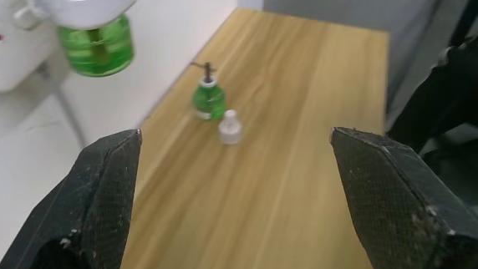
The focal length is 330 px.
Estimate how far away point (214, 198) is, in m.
0.35
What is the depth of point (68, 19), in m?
0.17
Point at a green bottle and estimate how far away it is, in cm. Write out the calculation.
Position in the image: (98, 53)
Opposite edges: (65, 54), (131, 42)
Apparent size = sqrt((131 - 65)^2 + (54 - 42)^2) = 67 px
Physical size ≈ 4.1 cm
Distance from the camera = focal length * physical size / apparent size = 330 * 4.1 / 67 = 20.2 cm
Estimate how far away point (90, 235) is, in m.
0.06
